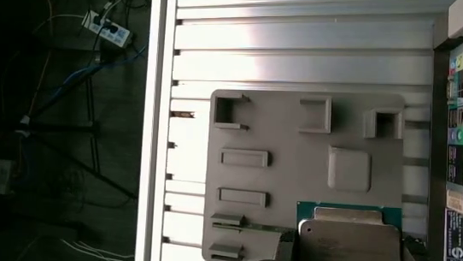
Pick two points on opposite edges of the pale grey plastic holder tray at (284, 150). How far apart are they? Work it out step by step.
Real size ≈ 20.2 cm
Edge pixels: (207, 177), (401, 182)
Size in the image = sqrt((401 - 207)^2 + (182 - 177)^2) = 194 px
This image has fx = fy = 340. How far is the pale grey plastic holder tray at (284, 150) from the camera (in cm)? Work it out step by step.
Depth = focal length * real size / size in the image = 340 * 20.2 / 194 = 35.4 cm
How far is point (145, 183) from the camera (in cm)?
40.8
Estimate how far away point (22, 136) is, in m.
1.32
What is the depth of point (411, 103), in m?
0.34
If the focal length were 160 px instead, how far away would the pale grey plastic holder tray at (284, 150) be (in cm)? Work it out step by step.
Depth = focal length * real size / size in the image = 160 * 20.2 / 194 = 16.7 cm
